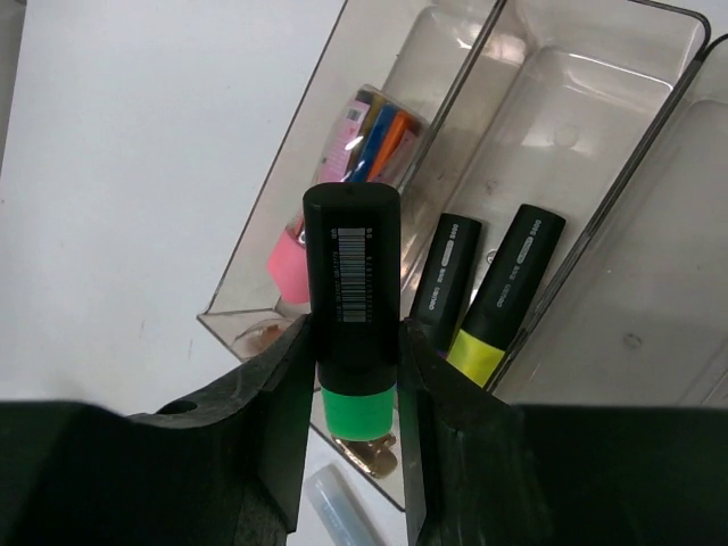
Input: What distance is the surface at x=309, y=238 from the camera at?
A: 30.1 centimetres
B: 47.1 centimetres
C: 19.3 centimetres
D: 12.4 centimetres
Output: D
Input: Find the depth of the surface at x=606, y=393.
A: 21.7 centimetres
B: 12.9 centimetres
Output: A
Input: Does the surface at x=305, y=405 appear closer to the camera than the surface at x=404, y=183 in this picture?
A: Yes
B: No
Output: A
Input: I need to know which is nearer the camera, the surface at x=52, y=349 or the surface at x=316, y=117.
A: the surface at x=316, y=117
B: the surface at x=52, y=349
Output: A
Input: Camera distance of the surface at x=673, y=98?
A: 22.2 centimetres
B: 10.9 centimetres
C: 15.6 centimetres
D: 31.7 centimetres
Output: C
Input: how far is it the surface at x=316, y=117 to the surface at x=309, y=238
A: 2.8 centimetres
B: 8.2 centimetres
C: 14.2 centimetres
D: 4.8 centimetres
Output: C
